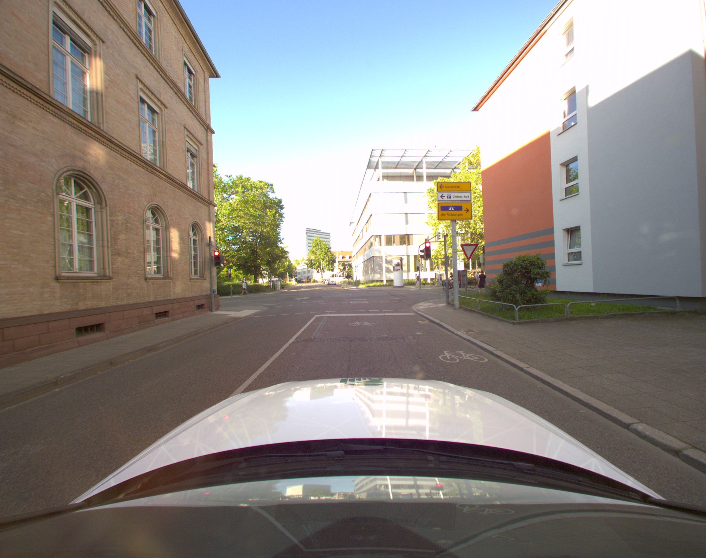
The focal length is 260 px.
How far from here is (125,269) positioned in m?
8.46

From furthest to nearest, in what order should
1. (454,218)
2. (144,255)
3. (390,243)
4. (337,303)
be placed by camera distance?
(390,243) > (337,303) > (454,218) > (144,255)

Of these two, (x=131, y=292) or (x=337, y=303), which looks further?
(x=337, y=303)

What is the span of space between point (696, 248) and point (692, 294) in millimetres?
1269

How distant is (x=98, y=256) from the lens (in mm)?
7742

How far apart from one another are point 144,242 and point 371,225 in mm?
39731

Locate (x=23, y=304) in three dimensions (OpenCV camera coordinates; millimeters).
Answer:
(-7149, 570, 5653)

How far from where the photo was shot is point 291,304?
1740 centimetres

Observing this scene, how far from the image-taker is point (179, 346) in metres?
7.22

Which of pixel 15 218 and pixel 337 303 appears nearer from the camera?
pixel 15 218

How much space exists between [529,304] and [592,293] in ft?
13.0

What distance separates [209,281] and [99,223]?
685 cm

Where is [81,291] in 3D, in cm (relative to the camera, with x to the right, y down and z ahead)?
(-728, 37, 695)

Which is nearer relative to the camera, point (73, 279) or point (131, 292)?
point (73, 279)

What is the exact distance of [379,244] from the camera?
4773 cm

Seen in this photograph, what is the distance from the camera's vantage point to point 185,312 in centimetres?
1170

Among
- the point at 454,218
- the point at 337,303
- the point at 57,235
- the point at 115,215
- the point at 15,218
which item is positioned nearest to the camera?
the point at 15,218

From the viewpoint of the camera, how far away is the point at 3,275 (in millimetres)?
5316

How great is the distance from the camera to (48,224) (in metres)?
6.19

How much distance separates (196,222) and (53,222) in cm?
717

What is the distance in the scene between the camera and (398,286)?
1422 inches

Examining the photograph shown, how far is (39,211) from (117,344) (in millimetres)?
3460

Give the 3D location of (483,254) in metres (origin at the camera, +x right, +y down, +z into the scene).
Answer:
(8.88, -1.57, 18.64)
